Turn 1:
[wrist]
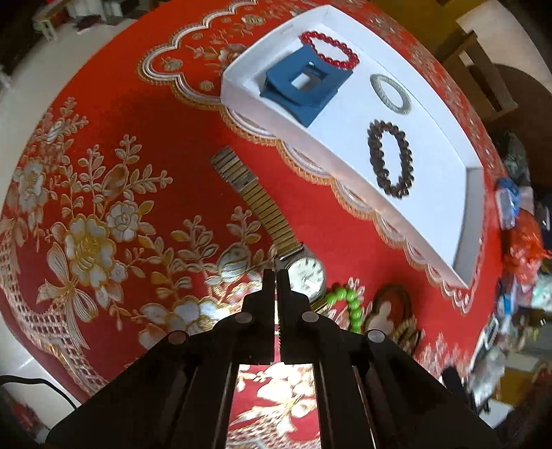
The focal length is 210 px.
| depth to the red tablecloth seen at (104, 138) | 114 millimetres |
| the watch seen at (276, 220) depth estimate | 146 millimetres |
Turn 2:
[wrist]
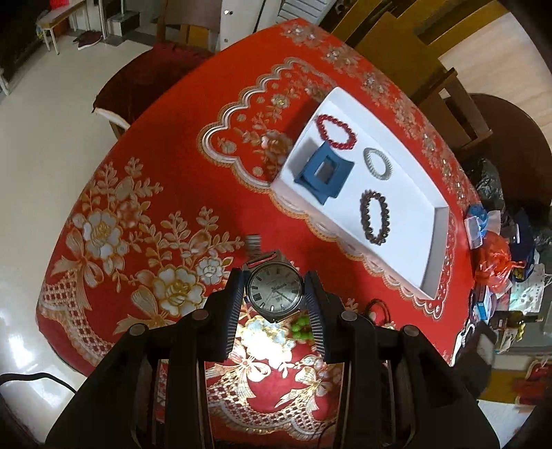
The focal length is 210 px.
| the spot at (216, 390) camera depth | 178 millimetres |
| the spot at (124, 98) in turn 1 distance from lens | 118 millimetres |
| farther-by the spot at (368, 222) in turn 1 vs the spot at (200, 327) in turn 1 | 40 millimetres |
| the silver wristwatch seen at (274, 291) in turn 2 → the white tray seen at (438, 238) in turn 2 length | 393 millimetres |
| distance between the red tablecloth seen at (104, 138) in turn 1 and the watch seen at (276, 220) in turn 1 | 149 millimetres |
